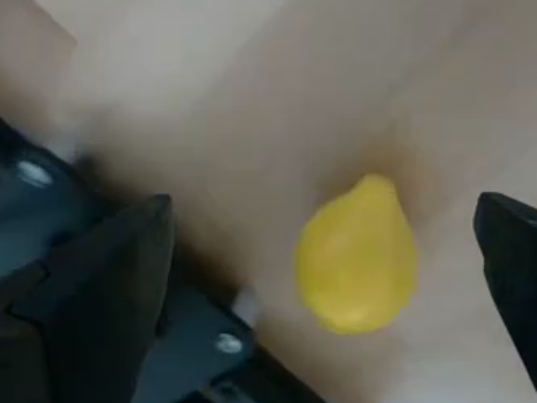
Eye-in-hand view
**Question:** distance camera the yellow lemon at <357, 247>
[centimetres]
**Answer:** 17.0 centimetres

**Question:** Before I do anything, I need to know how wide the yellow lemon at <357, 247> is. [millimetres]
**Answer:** 42 millimetres

